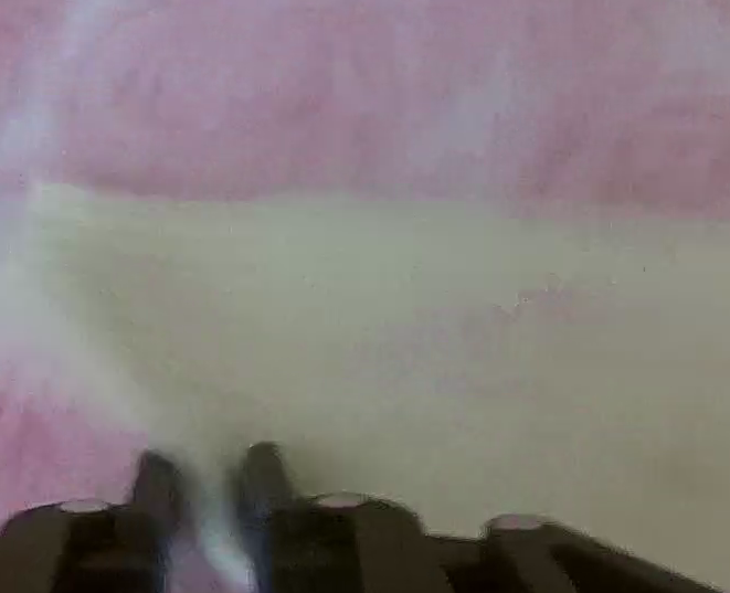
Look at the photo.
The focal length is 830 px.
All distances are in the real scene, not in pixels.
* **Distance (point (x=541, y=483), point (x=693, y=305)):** 2.4 inches.
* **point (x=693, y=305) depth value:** 7.7 inches.
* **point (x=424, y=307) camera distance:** 7.6 inches.
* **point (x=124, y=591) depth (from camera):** 4.0 inches.
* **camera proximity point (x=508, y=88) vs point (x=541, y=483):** Point (x=541, y=483).
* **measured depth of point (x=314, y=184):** 8.5 inches.
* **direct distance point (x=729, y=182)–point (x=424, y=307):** 4.0 inches.
